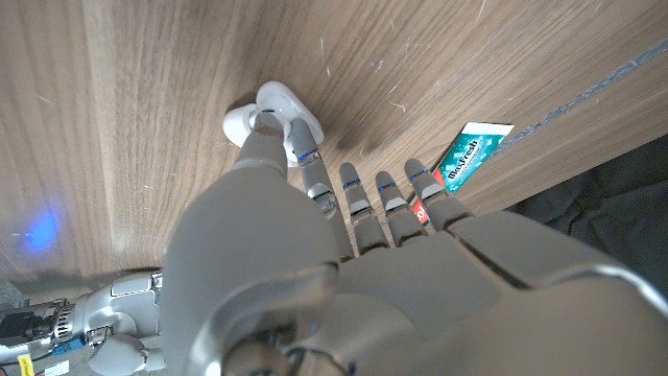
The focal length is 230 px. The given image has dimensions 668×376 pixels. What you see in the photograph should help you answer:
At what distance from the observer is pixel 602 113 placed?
26.0cm

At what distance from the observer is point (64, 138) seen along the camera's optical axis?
154 mm

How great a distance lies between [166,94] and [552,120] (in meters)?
0.36

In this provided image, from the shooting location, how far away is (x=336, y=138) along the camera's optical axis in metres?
0.21

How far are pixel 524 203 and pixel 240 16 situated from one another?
22.46 inches

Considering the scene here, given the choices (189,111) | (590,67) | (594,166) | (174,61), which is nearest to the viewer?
(174,61)

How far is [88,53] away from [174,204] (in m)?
0.15

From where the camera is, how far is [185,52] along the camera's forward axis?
0.414 feet

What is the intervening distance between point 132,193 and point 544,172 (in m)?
0.55

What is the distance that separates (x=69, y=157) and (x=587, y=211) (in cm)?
67.1

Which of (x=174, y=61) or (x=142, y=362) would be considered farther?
(x=142, y=362)

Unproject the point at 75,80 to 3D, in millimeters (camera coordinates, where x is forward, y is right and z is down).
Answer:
(127, -138, -57)

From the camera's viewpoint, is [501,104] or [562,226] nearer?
[501,104]

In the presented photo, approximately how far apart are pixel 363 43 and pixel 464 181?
0.704ft

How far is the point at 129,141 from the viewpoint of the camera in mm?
166

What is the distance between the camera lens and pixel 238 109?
0.511 ft

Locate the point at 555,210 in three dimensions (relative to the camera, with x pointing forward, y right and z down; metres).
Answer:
(0.429, 0.419, 0.028)

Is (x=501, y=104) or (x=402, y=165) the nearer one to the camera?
(x=501, y=104)

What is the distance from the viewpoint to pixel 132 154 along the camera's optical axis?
6.88 inches

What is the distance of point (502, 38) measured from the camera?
0.16 metres

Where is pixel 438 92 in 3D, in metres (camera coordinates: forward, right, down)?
(0.186, 0.088, -0.075)

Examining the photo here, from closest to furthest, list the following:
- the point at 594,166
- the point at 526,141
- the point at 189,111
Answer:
1. the point at 189,111
2. the point at 526,141
3. the point at 594,166

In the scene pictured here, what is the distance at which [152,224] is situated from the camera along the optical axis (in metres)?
0.26
